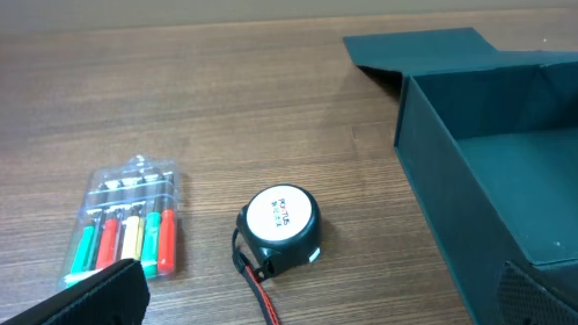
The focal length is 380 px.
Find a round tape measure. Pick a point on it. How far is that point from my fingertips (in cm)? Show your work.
Where the fingertips would meet: at (321, 277), depth ≈ 9.5 cm
Round tape measure: at (279, 225), depth ≈ 24.7 cm
Ahead = object depth - fingertip depth = 24.7 - 9.5 = 15.2 cm
Right of the fingertips ≈ -2.9 cm
Down from the fingertips ≈ 2.0 cm
Total distance = √(ahead² + right² + down²) = √(15.2² + (-2.9)² + 2.0²) = 15.6 cm
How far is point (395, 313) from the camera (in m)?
0.239
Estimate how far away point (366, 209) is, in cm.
30.3
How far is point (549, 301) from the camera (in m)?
0.075
